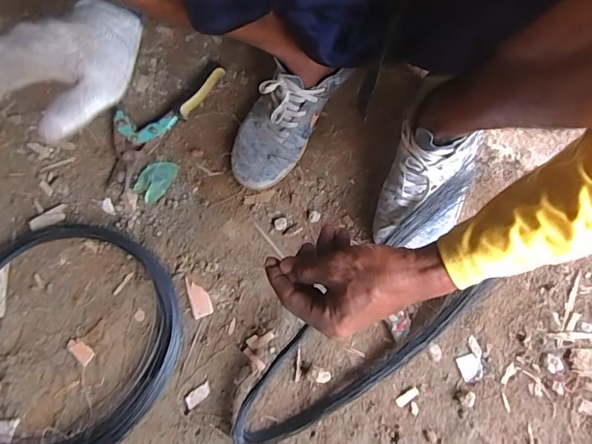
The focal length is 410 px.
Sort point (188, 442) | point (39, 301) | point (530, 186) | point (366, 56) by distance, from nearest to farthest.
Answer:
1. point (530, 186)
2. point (366, 56)
3. point (188, 442)
4. point (39, 301)

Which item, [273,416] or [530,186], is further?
[273,416]

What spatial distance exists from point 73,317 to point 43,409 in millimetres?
113

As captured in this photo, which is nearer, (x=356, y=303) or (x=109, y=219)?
(x=356, y=303)

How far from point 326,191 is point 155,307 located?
28.6 cm

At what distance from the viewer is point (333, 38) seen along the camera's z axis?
39.9 centimetres

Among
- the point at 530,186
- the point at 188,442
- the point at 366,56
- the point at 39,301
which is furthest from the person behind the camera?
the point at 39,301

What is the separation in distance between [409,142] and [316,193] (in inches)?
6.84

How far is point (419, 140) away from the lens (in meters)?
0.468

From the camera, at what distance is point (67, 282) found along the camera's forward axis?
0.603 meters

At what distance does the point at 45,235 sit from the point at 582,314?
755 millimetres

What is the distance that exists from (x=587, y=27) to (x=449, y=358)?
46.7 centimetres

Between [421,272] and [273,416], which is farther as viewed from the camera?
[273,416]

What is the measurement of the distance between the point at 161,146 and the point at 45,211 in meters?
0.191

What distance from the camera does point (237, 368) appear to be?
559mm

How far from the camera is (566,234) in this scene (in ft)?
0.915

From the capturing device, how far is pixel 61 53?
1.042 feet

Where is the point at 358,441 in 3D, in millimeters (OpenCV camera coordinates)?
(79, 269, 534)

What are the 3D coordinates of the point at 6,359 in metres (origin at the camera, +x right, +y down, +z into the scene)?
(-0.385, 0.180, 0.582)

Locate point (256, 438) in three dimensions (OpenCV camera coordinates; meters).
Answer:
(-0.047, 0.262, 0.532)

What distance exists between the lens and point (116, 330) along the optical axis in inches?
22.84

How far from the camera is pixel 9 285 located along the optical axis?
23.61 inches

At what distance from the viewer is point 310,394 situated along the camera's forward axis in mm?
547
